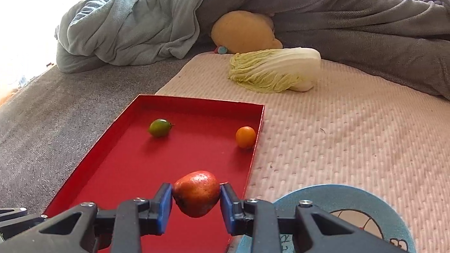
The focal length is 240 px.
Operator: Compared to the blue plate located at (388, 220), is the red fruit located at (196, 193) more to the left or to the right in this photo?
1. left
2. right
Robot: 1.
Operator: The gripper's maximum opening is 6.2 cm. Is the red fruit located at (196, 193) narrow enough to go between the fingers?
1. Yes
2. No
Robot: 1.
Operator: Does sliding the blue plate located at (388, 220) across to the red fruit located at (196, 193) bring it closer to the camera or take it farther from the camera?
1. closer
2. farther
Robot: 1.
